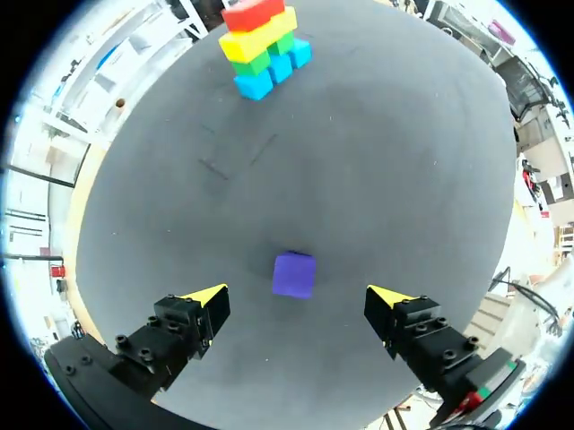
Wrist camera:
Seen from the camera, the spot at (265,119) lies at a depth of 0.185 meters.
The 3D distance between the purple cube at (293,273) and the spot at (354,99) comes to 0.194 meters.
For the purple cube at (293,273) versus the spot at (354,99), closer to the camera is the purple cube at (293,273).
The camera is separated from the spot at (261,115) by 0.187 meters.
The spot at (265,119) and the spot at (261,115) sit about 0.010 meters from each other.
